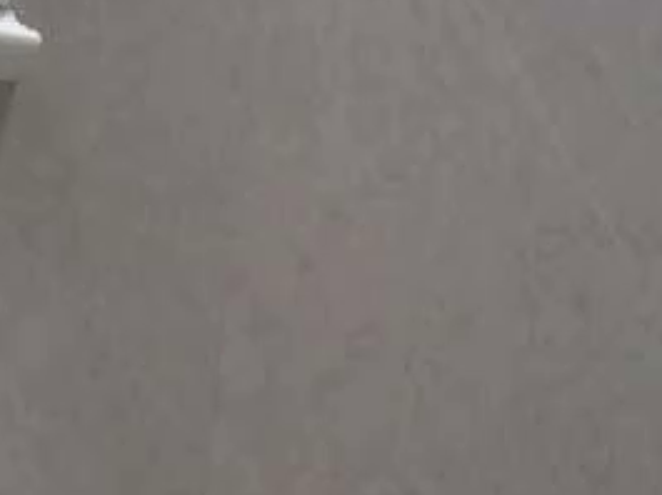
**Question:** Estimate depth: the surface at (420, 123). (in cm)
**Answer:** 76.0 cm

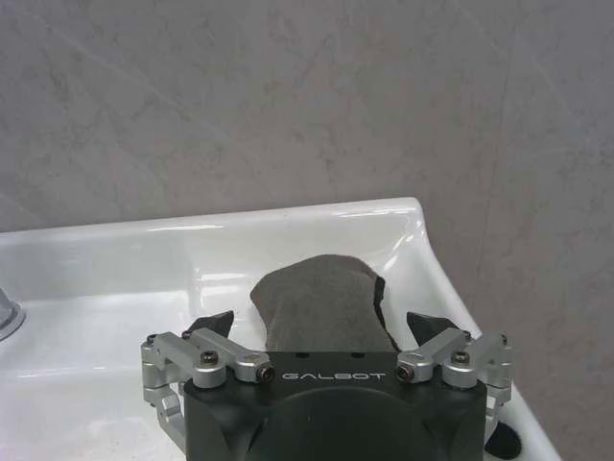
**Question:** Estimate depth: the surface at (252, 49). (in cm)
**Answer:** 28.1 cm

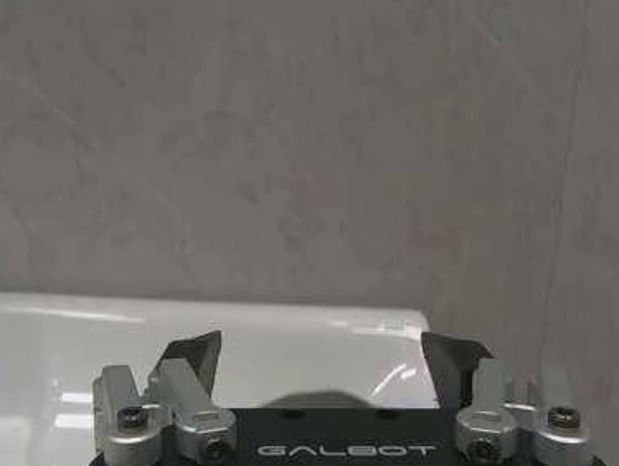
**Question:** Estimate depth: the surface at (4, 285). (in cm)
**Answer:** 41.4 cm

